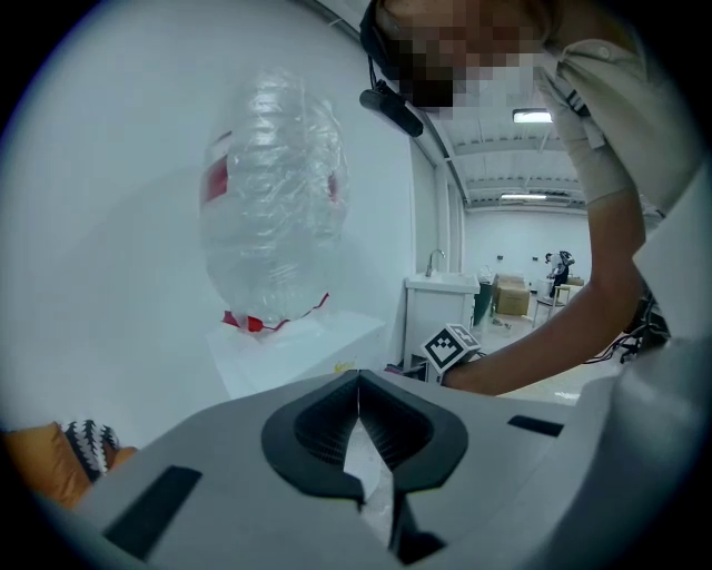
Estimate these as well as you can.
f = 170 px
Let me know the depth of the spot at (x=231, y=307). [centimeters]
approximately 21.8 centimeters
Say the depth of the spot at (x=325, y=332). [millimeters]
approximately 271 millimeters
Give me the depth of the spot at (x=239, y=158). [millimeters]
approximately 155 millimeters
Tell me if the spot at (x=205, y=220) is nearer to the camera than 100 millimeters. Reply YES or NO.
NO
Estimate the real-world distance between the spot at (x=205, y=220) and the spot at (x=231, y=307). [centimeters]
approximately 13.1 centimeters
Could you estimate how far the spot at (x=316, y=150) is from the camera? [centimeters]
approximately 19.4 centimeters
